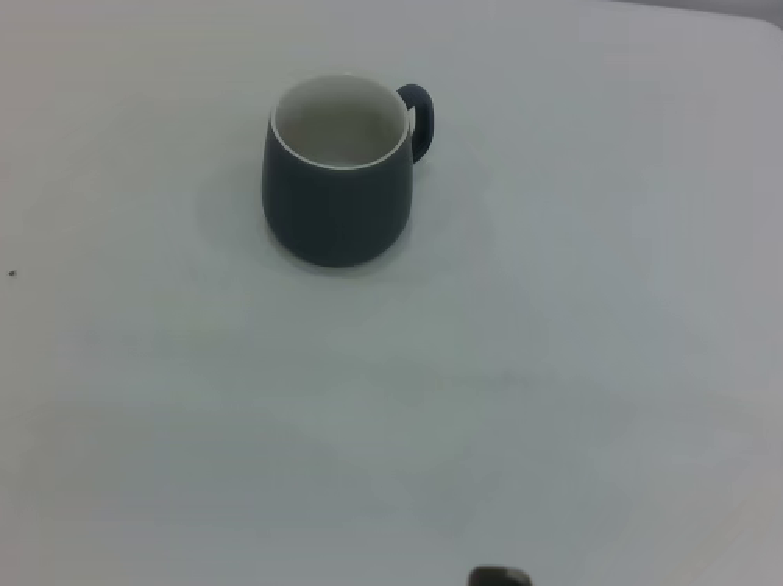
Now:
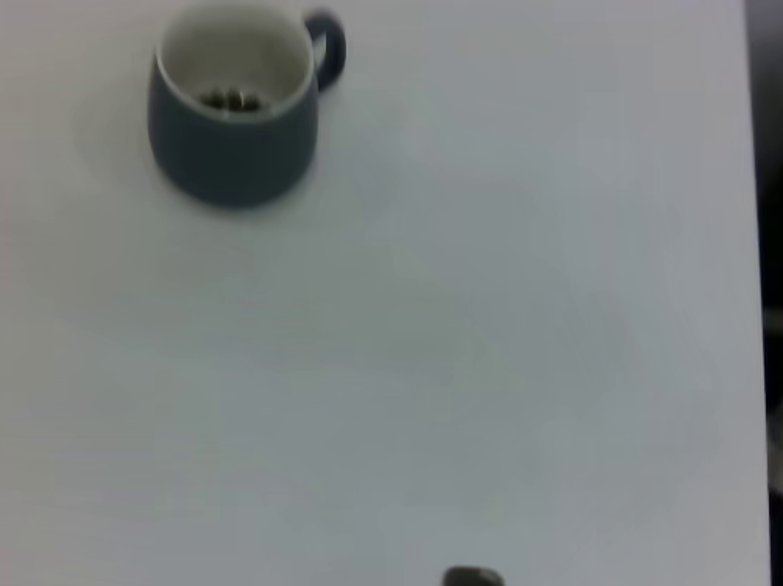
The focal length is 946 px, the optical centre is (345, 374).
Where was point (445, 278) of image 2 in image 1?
[541, 317]
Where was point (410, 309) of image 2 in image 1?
[510, 346]
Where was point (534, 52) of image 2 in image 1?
[609, 122]
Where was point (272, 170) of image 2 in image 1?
[373, 224]
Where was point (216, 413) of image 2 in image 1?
[330, 444]
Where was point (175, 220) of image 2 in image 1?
[286, 279]
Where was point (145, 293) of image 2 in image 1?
[261, 342]
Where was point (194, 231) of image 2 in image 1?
[303, 287]
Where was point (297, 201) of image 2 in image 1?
[396, 258]
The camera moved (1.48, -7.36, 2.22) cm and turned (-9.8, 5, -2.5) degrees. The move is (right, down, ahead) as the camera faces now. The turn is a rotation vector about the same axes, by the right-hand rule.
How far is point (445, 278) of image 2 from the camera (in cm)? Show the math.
Match in image 1: (541, 317)
Lens distortion: small
With the camera's turn undone = (541, 317) rotated by (9.8, -5, 2.5) degrees = (466, 160)
Disparity in y = 160 - 278 = -118 px
Pixels from centre = 160 - 374 = -214 px
Depth = (focal length * move down - pixels from centre * move ahead) / disparity = (946 * (-7.36) - (-214) * 2.22) / (-118) = (-6962.56 - (-475.08)) / (-118) = -6487.48 / (-118) = 55.0 cm
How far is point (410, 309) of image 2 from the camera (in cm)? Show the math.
Match in image 1: (510, 346)
Lens distortion: small
With the camera's turn undone = (510, 346) rotated by (9.8, -5, 2.5) degrees = (433, 188)
Disparity in y = 188 - 309 = -121 px
Pixels from centre = 188 - 374 = -186 px
Depth = (focal length * move down - pixels from centre * move ahead) / disparity = (946 * (-7.36) - (-186) * 2.22) / (-121) = (-6962.56 - (-412.92)) / (-121) = -6549.64 / (-121) = 54.1 cm
